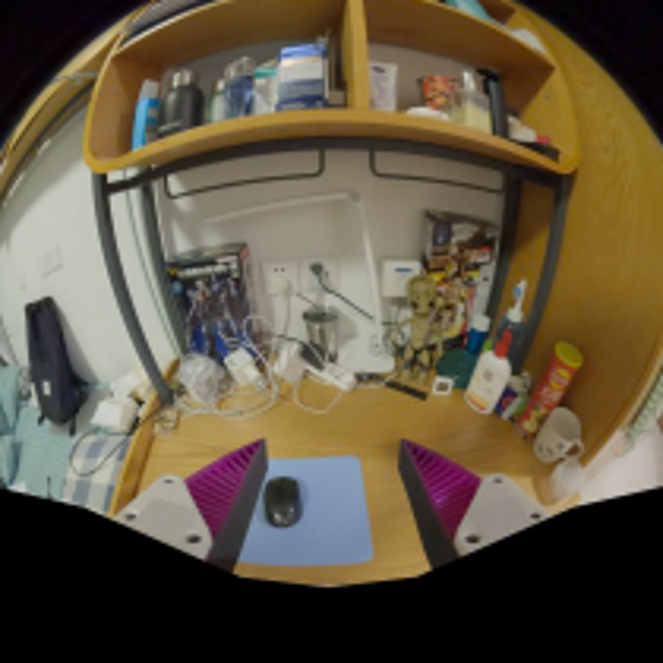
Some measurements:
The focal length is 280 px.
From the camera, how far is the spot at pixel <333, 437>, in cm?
52.0
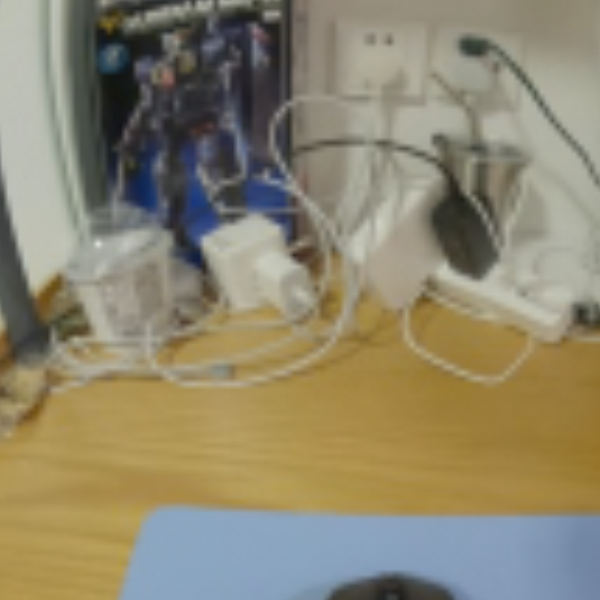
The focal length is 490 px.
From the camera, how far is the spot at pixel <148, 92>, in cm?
41.1
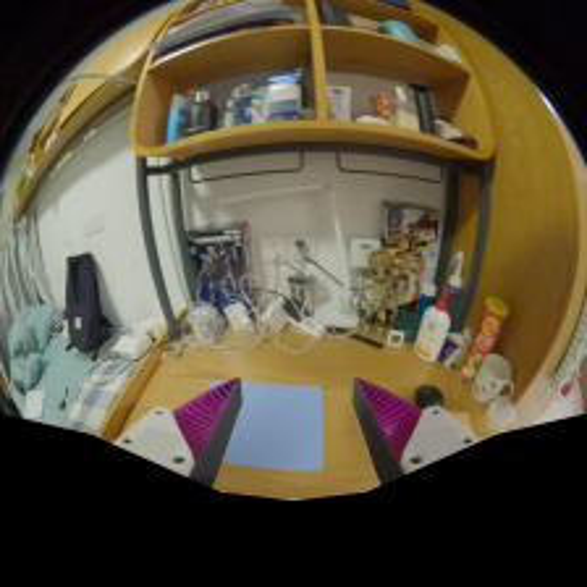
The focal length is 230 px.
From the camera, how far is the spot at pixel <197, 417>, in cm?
9.8
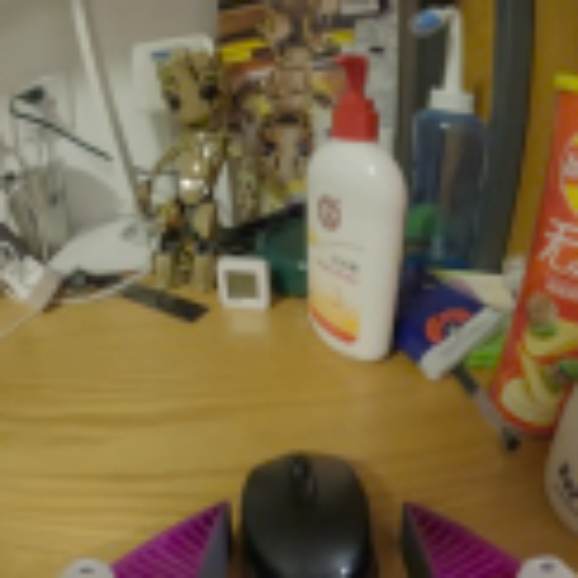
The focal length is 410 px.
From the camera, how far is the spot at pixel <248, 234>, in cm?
43.6
